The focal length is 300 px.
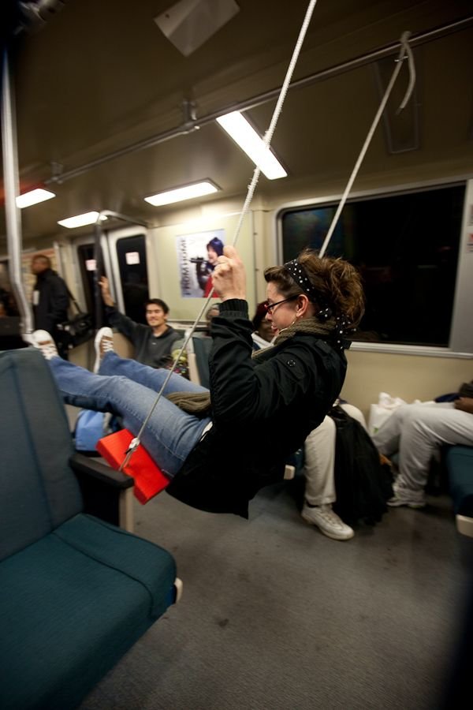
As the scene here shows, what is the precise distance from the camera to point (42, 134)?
2.33m

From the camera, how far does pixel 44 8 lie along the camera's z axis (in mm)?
1067

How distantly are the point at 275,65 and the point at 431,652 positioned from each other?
2.90m

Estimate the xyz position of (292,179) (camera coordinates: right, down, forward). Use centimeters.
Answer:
(54, -171, 294)

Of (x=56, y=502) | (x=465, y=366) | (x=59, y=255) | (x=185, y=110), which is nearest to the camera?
(x=56, y=502)

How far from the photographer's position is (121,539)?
113 centimetres

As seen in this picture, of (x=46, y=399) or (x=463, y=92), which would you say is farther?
(x=463, y=92)

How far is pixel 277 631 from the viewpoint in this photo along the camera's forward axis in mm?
1352

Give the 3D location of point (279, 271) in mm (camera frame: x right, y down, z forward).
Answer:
(165, -320, 1161)

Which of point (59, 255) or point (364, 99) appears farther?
point (59, 255)

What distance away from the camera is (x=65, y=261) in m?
5.32

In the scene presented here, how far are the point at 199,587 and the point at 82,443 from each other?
4.61 feet

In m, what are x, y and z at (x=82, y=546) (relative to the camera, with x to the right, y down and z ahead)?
(-0.57, 0.71, 1.12)

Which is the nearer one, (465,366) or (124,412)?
(124,412)

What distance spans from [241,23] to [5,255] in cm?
492

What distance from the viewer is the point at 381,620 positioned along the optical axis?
1404mm

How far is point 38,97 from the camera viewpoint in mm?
1910

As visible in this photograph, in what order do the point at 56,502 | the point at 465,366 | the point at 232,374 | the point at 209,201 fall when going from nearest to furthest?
the point at 232,374 < the point at 56,502 < the point at 465,366 < the point at 209,201

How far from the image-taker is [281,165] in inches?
104

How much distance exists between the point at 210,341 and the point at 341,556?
1899 millimetres

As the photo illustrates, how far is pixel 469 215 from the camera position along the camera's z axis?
7.70 feet

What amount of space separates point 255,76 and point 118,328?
2975 mm

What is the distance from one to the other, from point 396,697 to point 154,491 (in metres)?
1.19
